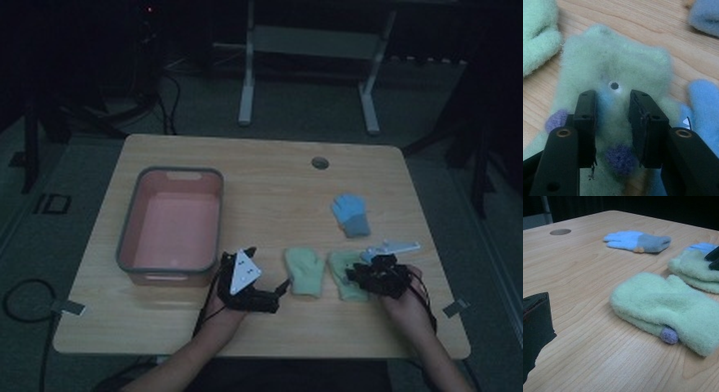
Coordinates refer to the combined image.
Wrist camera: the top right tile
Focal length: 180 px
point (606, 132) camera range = 9 centimetres
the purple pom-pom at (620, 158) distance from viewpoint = 8 centimetres
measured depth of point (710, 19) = 14 centimetres
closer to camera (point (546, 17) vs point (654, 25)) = point (546, 17)
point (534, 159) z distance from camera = 6 centimetres
